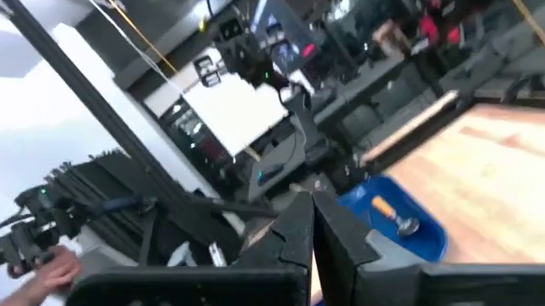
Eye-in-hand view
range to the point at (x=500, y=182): 45 centimetres
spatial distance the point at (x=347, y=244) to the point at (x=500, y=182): 51 centimetres
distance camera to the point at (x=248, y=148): 363 centimetres
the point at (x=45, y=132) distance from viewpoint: 245 centimetres
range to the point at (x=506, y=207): 40 centimetres
